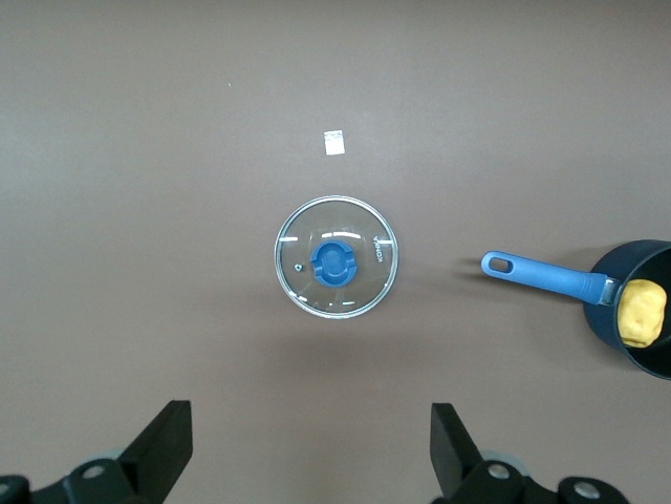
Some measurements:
depth of pixel (252, 420)
I need it in m. Reply in plain English. The camera depth at pixel (252, 420) is 0.605 m.
I'd like the distance from the camera to pixel (133, 411). I need it in m. Reply in plain English. Pixel (133, 411) is at a depth of 0.612 m.
Point to the lid, then give the depth in m. If it isn't there, say "NOT_FOUND". (362, 279), 0.571 m
Give the pixel coordinates of the potato. If it isn't there, say "NOT_FOUND". (642, 314)
